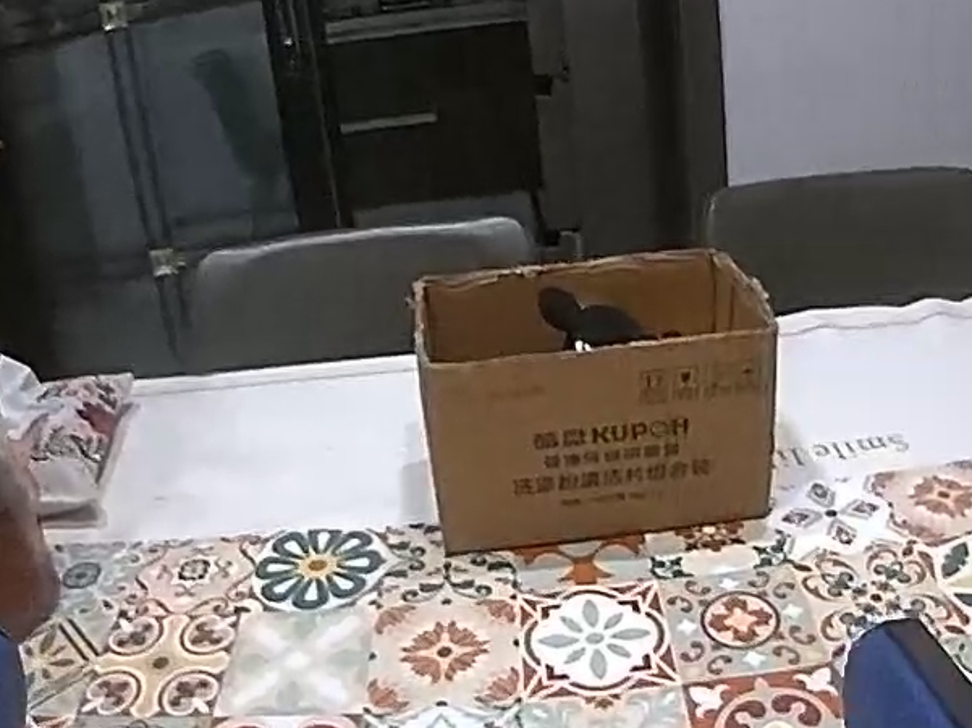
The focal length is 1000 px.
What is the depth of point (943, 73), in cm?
163.2
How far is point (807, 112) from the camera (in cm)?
168.0
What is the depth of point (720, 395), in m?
0.624
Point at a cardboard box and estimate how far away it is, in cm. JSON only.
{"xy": [547, 445], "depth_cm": 63.9}
